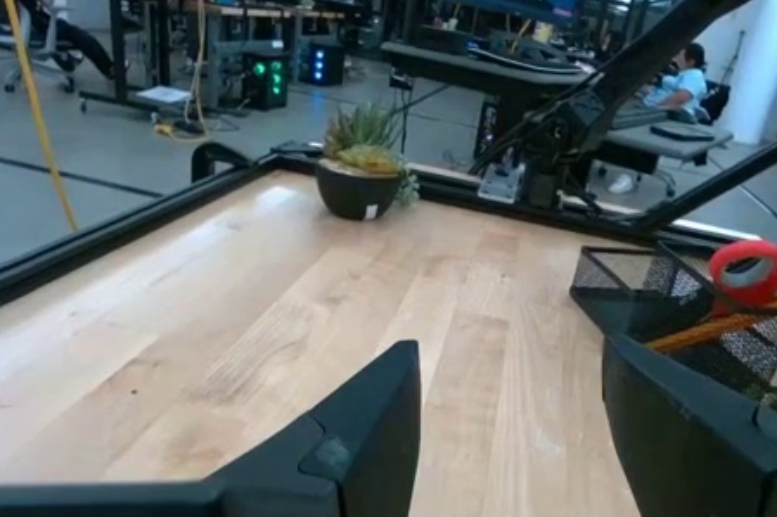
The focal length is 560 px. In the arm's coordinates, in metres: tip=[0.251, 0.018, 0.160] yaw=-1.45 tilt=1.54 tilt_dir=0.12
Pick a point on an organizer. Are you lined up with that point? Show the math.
Organizer: pixel (699, 312)
Where the gripper would land if it went straight down: below the image
Error right in the image ≈ 0.189 m
Error up in the image ≈ 0.273 m
Image right, in the arm's axes = (cos(yaw), sin(yaw)) = (cos(-1.45), sin(-1.45)) = (0.121, -0.993)
Image up, in the arm's axes = (-sin(yaw), cos(yaw)) = (0.993, 0.121)
Move = error right * image right + error up * image up = 0.189 * (0.121, -0.993) + 0.273 * (0.993, 0.121) = (0.294, -0.155) m
Target = tip + move = (0.251, 0.018) + (0.294, -0.155) = (0.545, -0.137) m
Distance to move = sqrt(0.294^2 + (-0.155)^2) = 0.332 m
Lined up (within 0.02 m)? 0.332 >= 0.02, so no
